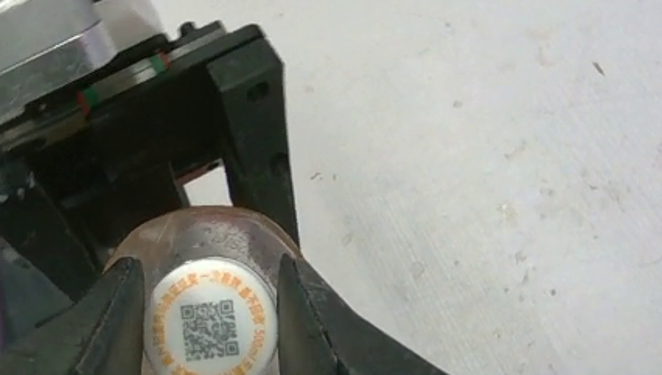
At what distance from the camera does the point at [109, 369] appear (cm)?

9.7 cm.

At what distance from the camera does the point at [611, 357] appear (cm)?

49.8 cm.

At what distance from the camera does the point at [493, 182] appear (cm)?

55.3 cm.

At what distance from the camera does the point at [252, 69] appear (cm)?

20.2 cm.

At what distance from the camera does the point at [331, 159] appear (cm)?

58.2 cm.

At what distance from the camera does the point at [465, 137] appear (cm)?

57.0 cm.

